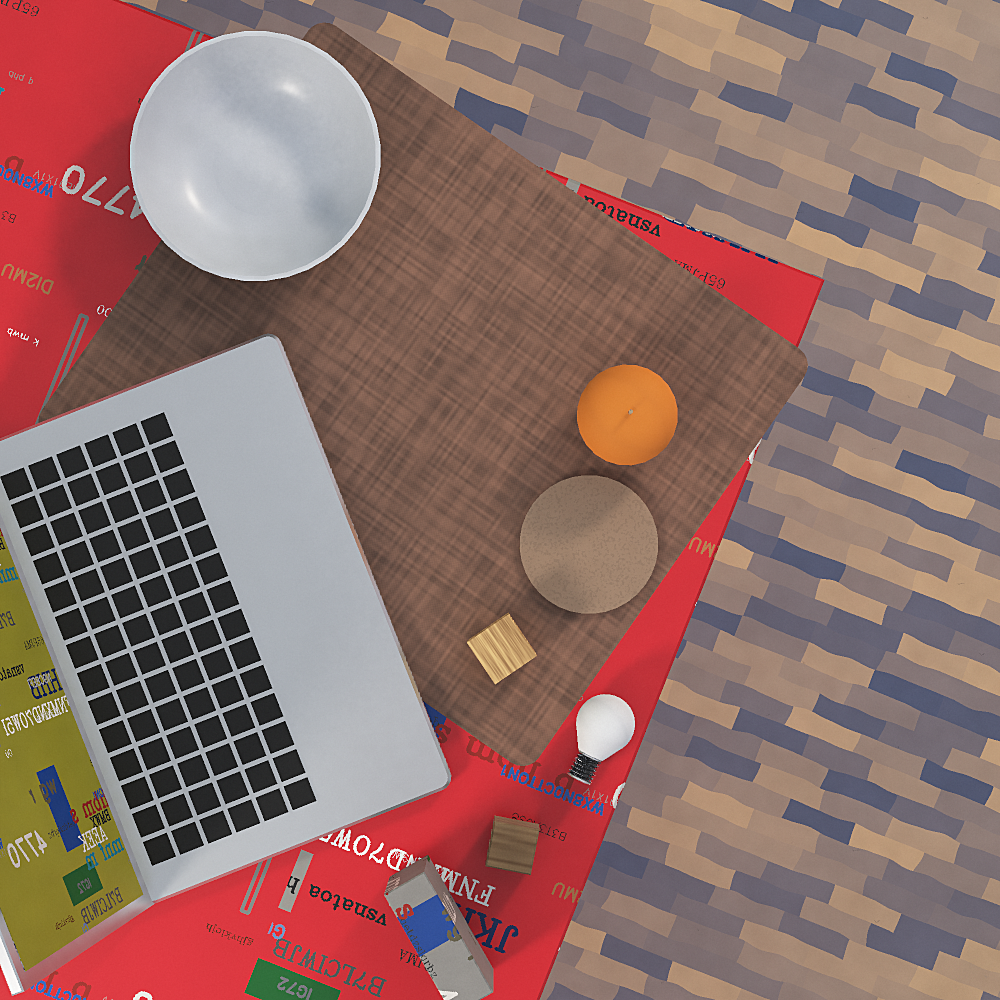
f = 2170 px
[INFO] true distance the cube @ (x=501, y=648) to the bowl @ (x=255, y=156): 0.3 m
[INFO] dist point (x=859, y=209) to the bulb @ (x=600, y=733): 1.1 m
[INFO] 3D dist point (x=428, y=946) to point (x=364, y=40): 1.2 m
[INFO] dist point (x=359, y=766) to point (x=635, y=583): 0.2 m
[INFO] farther one between point (x=761, y=50) and the cube @ (x=501, y=648): Point (x=761, y=50)
[INFO] the bulb @ (x=600, y=733) camera depth: 1.3 m
[INFO] depth reading for point (x=528, y=297): 1.4 m
